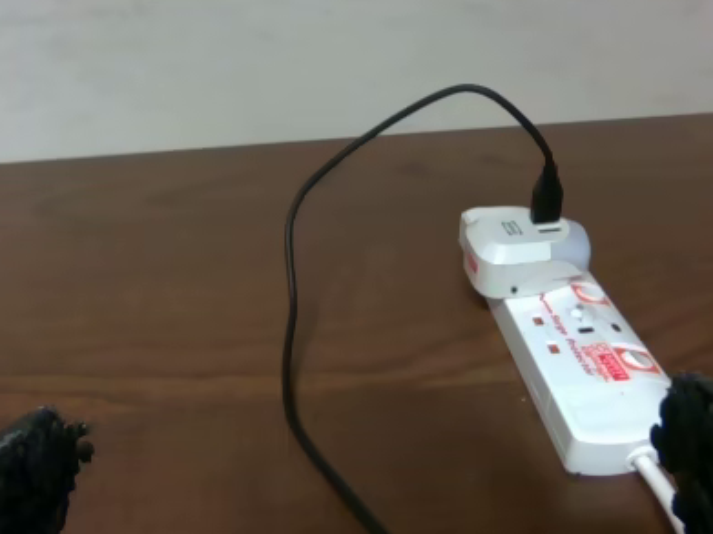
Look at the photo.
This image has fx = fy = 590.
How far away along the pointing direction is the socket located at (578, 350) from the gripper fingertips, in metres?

About 0.185 metres

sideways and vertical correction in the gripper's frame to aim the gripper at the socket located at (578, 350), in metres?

0.123 metres right, 0.116 metres down

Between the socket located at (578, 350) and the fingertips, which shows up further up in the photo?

The socket located at (578, 350)

